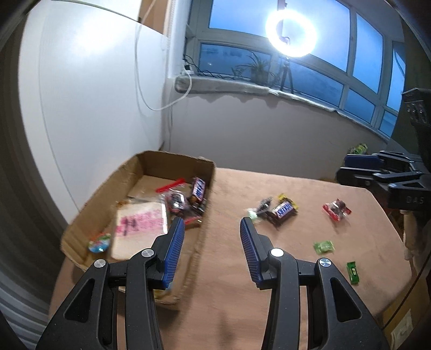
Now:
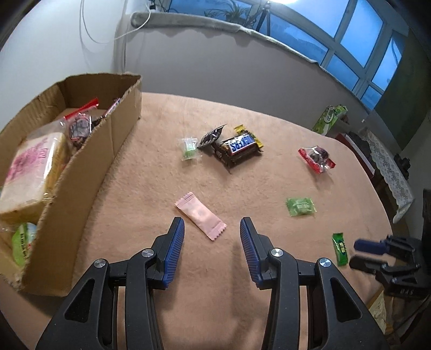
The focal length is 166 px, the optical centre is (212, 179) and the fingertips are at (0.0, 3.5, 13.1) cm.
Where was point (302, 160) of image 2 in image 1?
[325, 213]
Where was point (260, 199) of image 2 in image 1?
[297, 245]
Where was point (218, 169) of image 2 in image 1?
[270, 228]
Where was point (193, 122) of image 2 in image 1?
[250, 195]
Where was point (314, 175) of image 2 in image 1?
[334, 223]
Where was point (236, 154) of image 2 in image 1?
[281, 218]
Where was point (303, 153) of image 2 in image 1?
[326, 207]
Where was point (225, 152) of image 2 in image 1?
[274, 217]
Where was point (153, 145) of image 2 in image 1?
[227, 214]
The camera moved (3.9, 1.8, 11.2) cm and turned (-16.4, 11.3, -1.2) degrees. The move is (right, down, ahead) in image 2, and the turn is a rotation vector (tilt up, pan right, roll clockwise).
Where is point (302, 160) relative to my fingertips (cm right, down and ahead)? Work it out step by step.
Same point in image 1: (325, 213)
Lens distortion: too large to triangulate
Estimated depth ≈ 26.4 cm
Right of the camera ≈ 16.0 cm
Down from the camera ≈ -3.4 cm
From the fingertips = (right, down, depth) − fingertips = (16.0, -3.4, 26.4) − (0.0, 3.5, 13.1) = (16.0, -6.9, 13.3) cm
If I closed now, would that point be between the fingertips? no
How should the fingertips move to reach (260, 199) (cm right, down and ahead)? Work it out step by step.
Same point in image 1: (297, 245)
Lens distortion: too large to triangulate
Estimated depth ≈ 18.4 cm
Right of the camera ≈ 5.5 cm
Down from the camera ≈ 2.4 cm
From the fingertips = (right, down, depth) − fingertips = (5.5, 2.4, 18.4) − (0.0, 3.5, 13.1) = (5.5, -1.1, 5.3) cm
If I closed now, would that point be between the fingertips? no
